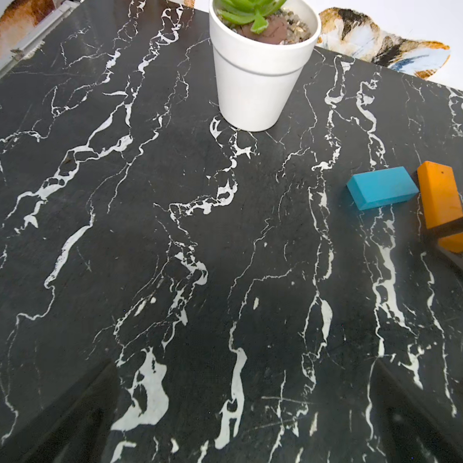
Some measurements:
the teal block at pixel 383,187 L-R distance from jaws (cm; count right as positive) = 12.8
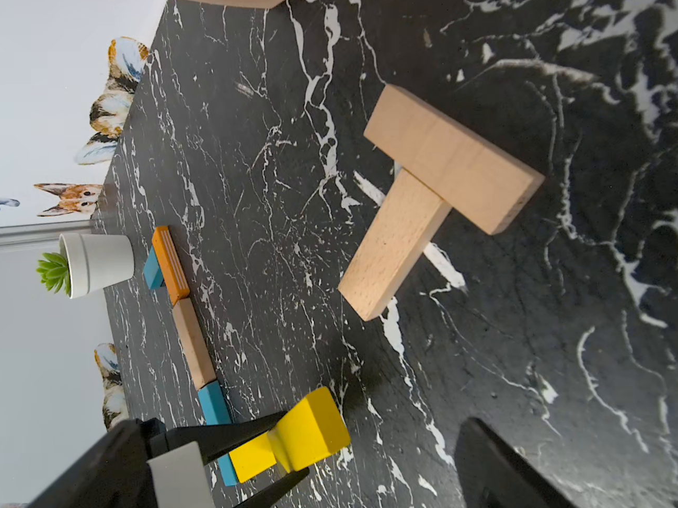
the tan block at pixel 463,167 L-R distance from jaws (cm; positive means right) = 6.4
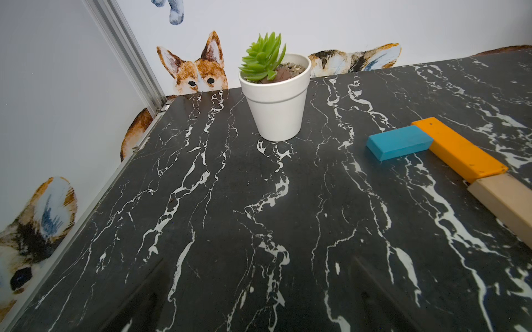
the orange block at pixel 466,158 L-R distance from jaws (cm; positive means right) = 20.8
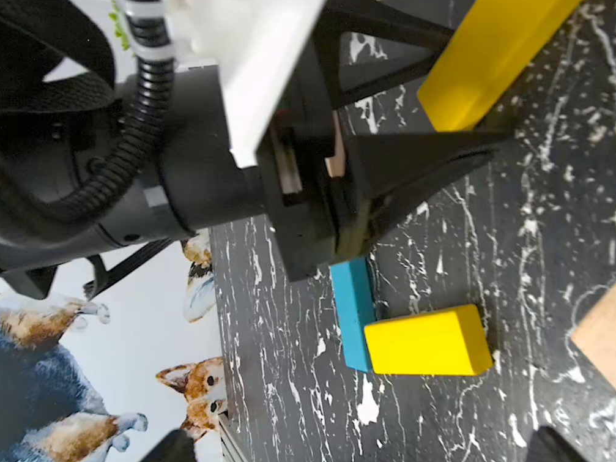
the teal block at pixel 349,309 L-R distance from jaws (cm; count right as positive) = -1.2
